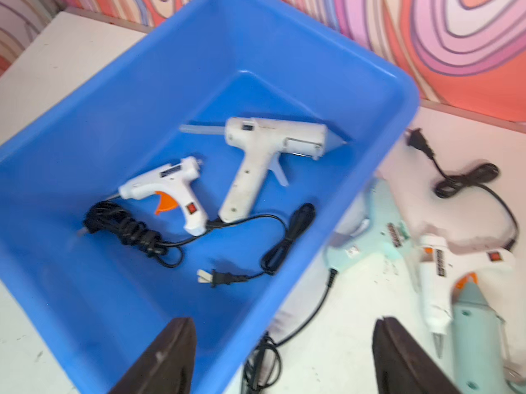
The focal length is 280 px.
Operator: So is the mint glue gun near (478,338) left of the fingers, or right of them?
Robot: right
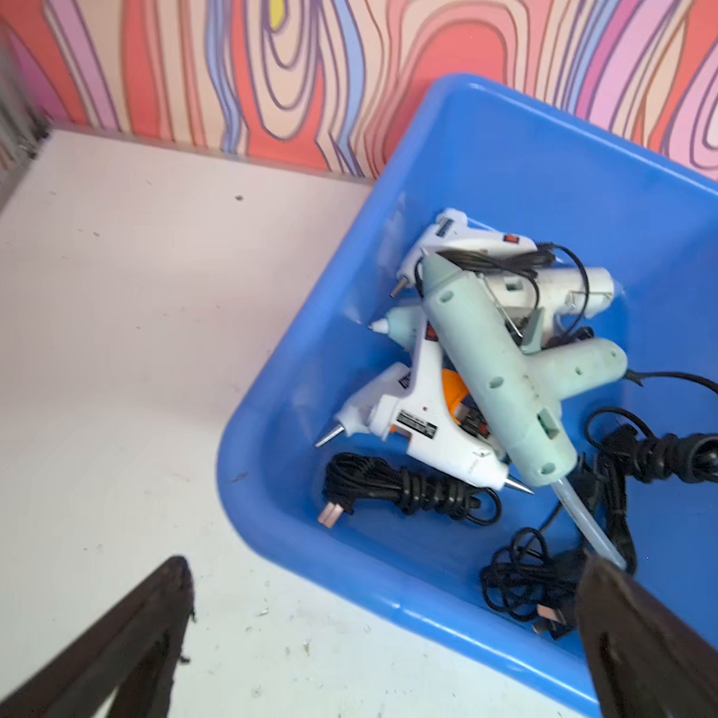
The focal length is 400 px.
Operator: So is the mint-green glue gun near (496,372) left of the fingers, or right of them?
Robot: right
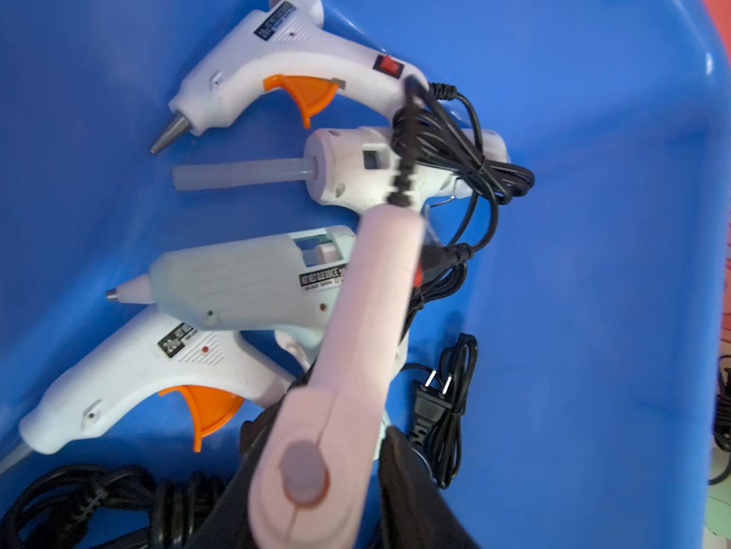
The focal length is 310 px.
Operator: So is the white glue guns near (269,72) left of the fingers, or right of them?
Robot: left
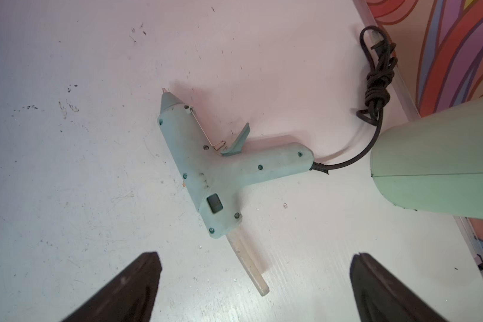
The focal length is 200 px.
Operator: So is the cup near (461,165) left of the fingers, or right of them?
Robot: right
